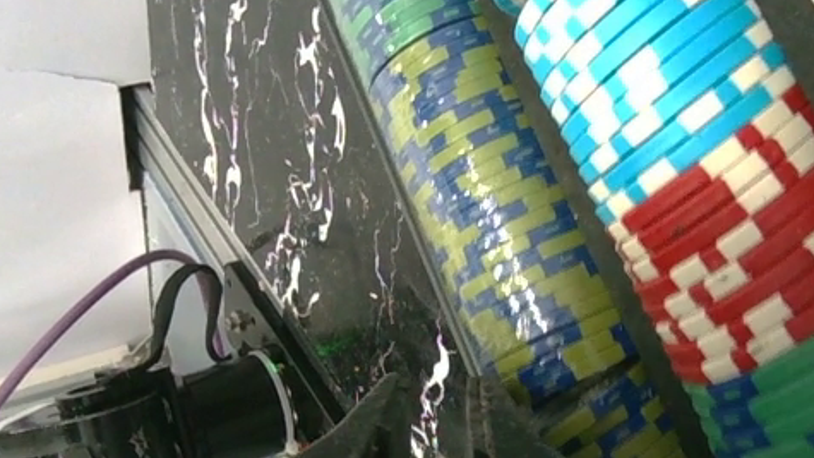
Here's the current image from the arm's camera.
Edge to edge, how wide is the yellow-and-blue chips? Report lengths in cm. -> 3.0 cm
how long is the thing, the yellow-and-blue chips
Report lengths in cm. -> 7.7 cm
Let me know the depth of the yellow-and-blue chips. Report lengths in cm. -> 14.5 cm
